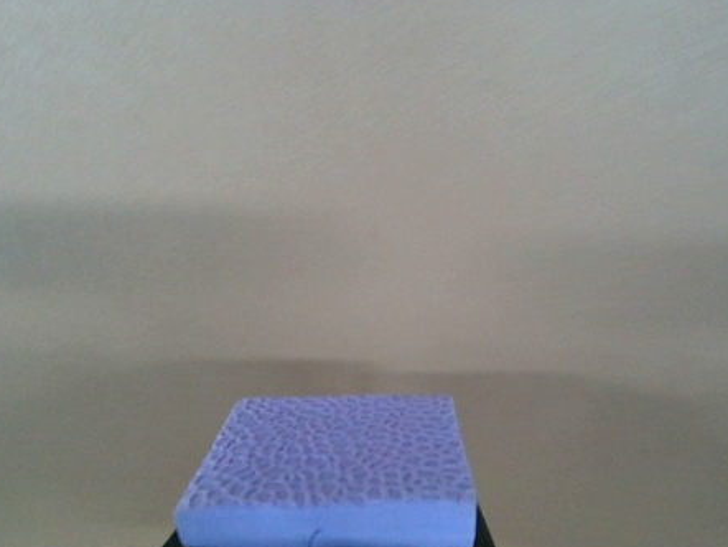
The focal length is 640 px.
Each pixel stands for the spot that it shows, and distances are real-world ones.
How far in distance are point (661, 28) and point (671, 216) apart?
0.059 metres

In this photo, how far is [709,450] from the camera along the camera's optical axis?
0.750 ft

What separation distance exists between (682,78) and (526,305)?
88 millimetres

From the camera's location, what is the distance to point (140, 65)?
21.3cm

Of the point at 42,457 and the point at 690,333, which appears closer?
the point at 690,333

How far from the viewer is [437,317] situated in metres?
0.224

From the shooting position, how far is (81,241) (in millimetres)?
229

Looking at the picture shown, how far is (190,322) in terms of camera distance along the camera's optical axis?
23.2cm

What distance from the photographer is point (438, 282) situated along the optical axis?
22.1 cm

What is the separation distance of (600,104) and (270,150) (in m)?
0.108

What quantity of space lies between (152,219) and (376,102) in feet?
0.286

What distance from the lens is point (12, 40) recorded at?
0.215 m

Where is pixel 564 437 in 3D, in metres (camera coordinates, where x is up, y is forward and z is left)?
(-0.061, 0.231, -0.074)

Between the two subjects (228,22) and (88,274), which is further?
(88,274)

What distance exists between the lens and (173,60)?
0.212 meters

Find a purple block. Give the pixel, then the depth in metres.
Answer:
[328,478], 0.129 metres

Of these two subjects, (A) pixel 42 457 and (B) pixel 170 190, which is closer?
(B) pixel 170 190

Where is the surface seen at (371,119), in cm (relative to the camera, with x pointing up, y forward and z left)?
(5.0, 21.1, -0.2)
